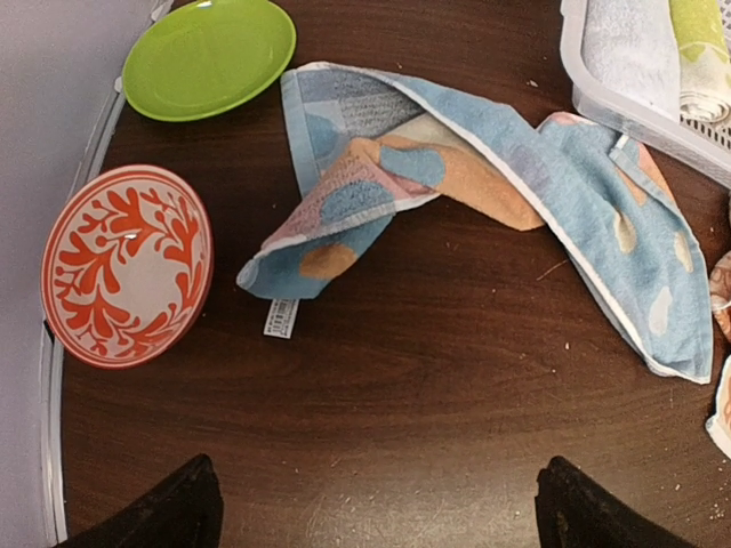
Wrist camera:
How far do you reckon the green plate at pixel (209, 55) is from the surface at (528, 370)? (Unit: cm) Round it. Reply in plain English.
Approximately 35 centimetres.
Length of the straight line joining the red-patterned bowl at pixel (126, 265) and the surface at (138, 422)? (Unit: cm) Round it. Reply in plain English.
Best guess: 10 centimetres.
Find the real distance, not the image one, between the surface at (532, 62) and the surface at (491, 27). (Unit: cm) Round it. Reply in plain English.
Estimated: 6 centimetres.
